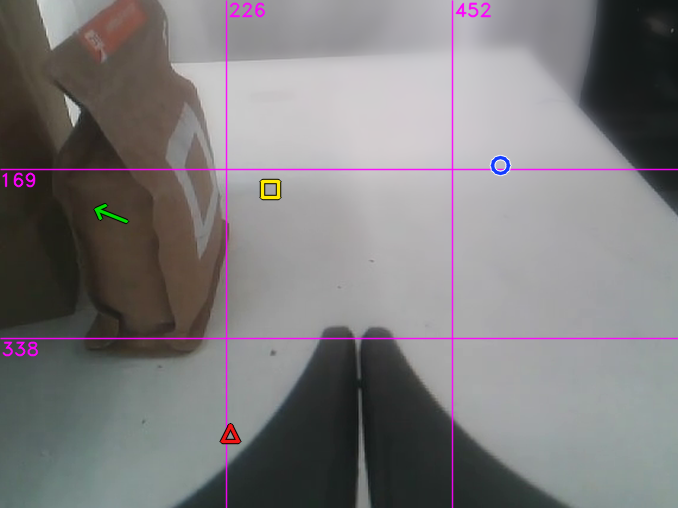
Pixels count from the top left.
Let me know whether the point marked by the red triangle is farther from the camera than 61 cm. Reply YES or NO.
NO

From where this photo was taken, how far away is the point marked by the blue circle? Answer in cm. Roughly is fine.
50

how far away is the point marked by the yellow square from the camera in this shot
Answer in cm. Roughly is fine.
48

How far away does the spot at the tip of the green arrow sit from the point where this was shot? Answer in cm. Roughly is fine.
29

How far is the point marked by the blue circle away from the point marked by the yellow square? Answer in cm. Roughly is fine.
20

